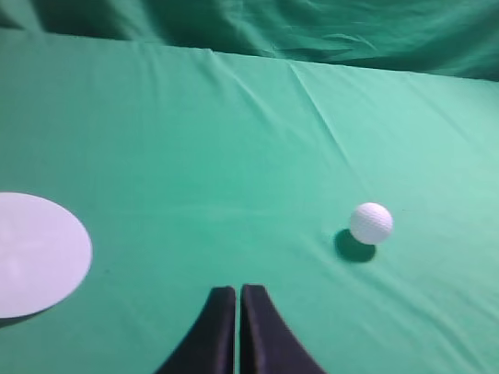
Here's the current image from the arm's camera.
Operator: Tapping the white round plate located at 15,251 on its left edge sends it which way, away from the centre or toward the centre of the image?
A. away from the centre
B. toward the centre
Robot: B
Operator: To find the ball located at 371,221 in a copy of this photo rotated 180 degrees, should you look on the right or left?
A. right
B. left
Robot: B
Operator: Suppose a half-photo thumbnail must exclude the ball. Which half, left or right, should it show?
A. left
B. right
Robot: A
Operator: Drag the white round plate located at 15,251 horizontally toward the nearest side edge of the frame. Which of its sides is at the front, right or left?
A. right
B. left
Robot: B
